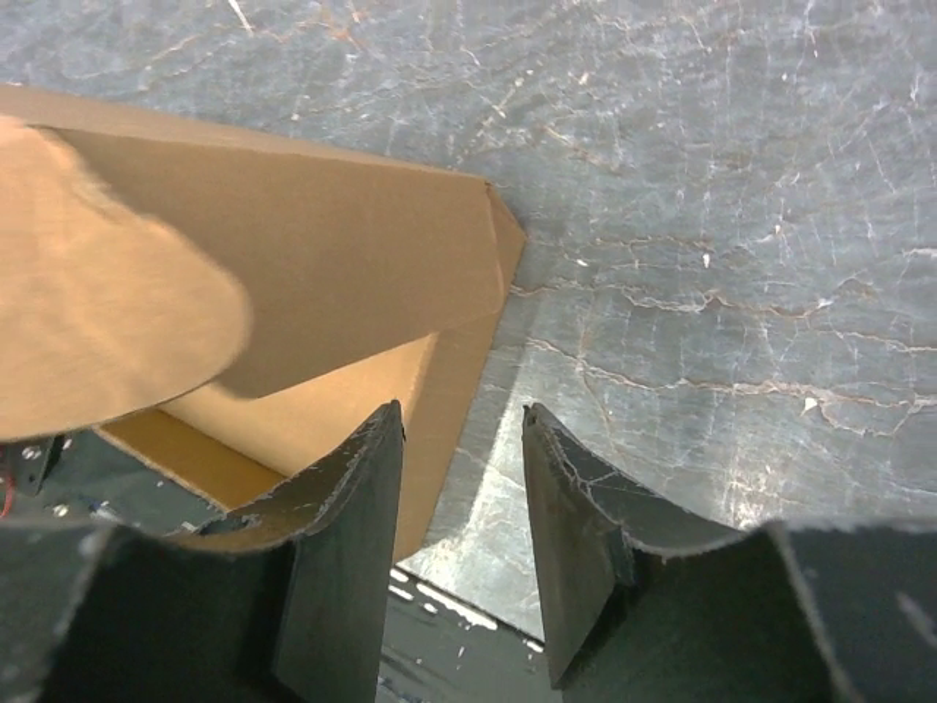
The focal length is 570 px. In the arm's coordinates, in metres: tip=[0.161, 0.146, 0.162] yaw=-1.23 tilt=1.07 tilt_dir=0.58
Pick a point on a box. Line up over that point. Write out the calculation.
Box: pixel (372, 262)
Going straight down, the gripper lands at: (579, 423)
Error right in the image ~ -0.032 m
Error up in the image ~ 0.046 m
Image right, in the arm's axes = (cos(yaw), sin(yaw)) = (cos(-1.23), sin(-1.23)) = (0.334, -0.942)
Image up, in the arm's axes = (-sin(yaw), cos(yaw)) = (0.942, 0.334)
Move = error right * image right + error up * image up = -0.032 * (0.334, -0.942) + 0.046 * (0.942, 0.334) = (0.033, 0.046) m
New position = tip + move = (0.161, 0.146) + (0.033, 0.046) = (0.194, 0.192) m
Length of the move = sqrt(0.033**2 + 0.046**2) = 0.057 m
Lined up already (within 0.02 m)? 0.057 >= 0.02, so no
